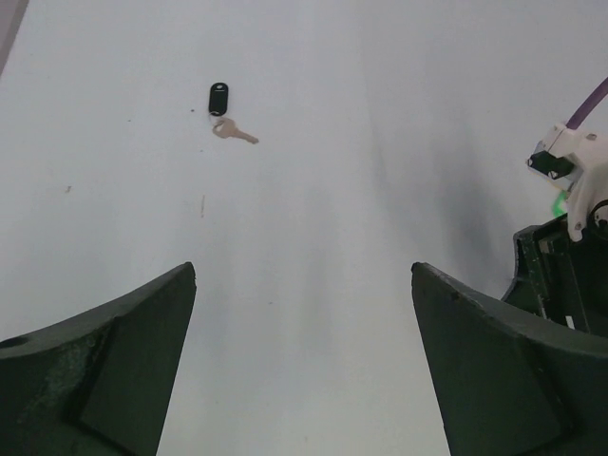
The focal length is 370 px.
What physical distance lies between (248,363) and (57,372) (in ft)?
0.95

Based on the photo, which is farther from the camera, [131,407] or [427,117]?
[427,117]

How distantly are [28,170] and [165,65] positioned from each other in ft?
0.64

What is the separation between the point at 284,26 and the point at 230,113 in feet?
0.52

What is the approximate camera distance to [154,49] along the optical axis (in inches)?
17.97

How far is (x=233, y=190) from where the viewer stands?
401mm

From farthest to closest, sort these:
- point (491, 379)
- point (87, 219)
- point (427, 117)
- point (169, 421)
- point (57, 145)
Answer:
point (427, 117) > point (57, 145) > point (87, 219) > point (169, 421) > point (491, 379)

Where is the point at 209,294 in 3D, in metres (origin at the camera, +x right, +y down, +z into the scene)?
(-0.095, 0.062, 0.360)

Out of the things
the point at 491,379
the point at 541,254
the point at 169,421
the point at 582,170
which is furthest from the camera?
the point at 169,421

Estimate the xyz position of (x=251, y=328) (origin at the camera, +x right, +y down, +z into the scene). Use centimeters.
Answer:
(-5.3, 9.3, 35.4)

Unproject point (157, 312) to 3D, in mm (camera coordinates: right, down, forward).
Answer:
(-45, 24, 111)

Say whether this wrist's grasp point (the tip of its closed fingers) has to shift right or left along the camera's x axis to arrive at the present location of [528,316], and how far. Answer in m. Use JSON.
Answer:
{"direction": "right", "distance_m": 0.059}

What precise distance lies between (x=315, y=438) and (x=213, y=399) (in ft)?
0.32

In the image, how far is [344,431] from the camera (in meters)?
0.33

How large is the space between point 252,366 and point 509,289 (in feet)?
0.79

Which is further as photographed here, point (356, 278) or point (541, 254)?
point (356, 278)

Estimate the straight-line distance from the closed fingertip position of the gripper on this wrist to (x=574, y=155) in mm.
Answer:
220

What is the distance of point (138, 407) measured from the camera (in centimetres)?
9.9

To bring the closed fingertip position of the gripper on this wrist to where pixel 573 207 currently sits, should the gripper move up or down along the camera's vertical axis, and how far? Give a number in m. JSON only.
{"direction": "up", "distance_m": 0.034}

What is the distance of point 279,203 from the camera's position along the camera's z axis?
1.315ft

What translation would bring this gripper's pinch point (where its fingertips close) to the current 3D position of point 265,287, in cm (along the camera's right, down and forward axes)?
(-3.9, 3.8, 21.9)

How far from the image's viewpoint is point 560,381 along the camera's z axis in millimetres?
64

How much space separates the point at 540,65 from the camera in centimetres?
50.8

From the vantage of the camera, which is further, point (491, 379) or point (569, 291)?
point (569, 291)

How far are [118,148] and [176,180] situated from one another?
0.08 meters

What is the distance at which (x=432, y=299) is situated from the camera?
0.13 m

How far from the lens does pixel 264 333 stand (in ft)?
1.16
